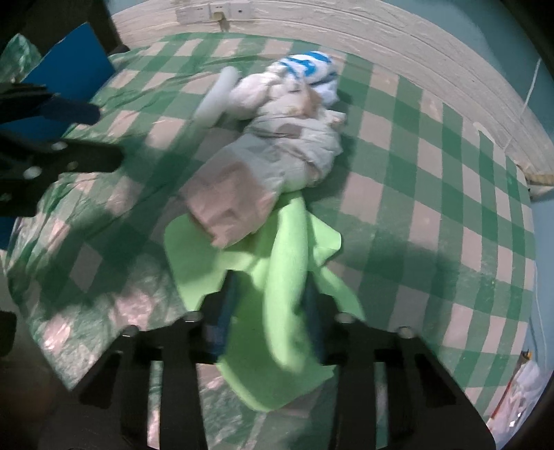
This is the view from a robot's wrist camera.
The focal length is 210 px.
### Does point column 310, row 137 fall at a range of less than 30 centimetres from the camera?
A. Yes B. No
A

### how far away is point column 254, row 96 from the camera in this shot
A. 63 centimetres B. 29 centimetres C. 138 centimetres D. 13 centimetres
D

### Point column 328, row 206 and point column 143, row 94: distance?
A. 15 centimetres B. 10 centimetres C. 32 centimetres D. 22 centimetres
D

### So how far away from us is point column 328, row 206 in this picture?
A. 4 centimetres B. 14 centimetres C. 27 centimetres D. 7 centimetres
B

### Camera distance of point column 422, row 169?
A. 15 centimetres B. 8 centimetres C. 27 centimetres
A

### Point column 222, row 328 from point column 139, row 163, distance?
A. 23 centimetres B. 15 centimetres
B

